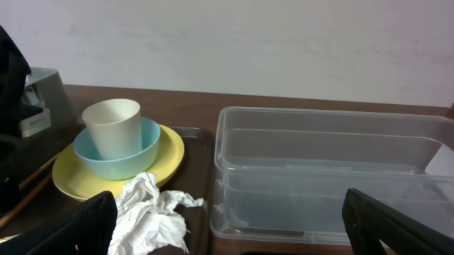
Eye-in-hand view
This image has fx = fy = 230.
finger-to-bowl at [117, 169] gap ... 0.249 m
the round yellow plate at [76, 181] left/right of gripper ... Left
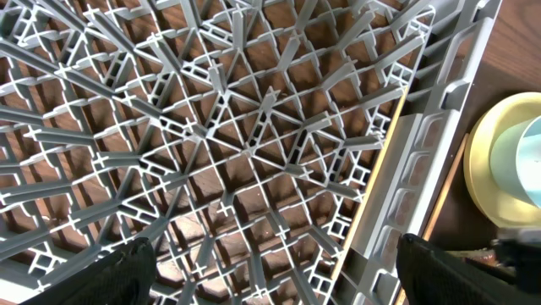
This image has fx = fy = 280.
finger-to-round yellow plate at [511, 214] gap ... 0.406 m
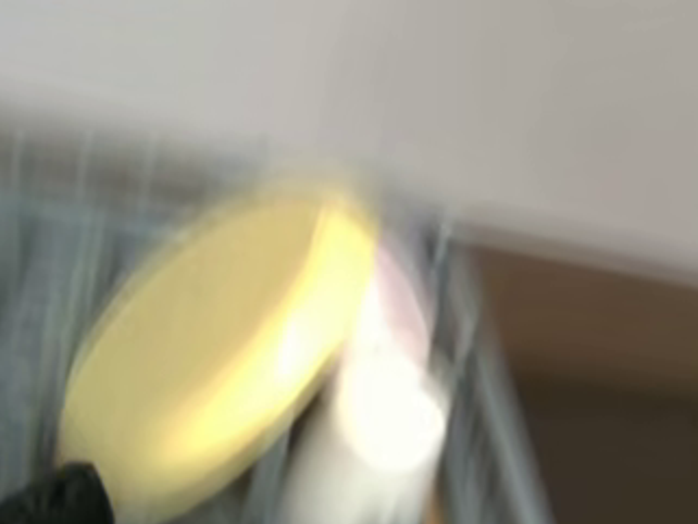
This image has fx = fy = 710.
finger-to-round yellow plate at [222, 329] gap ... 0.216 m
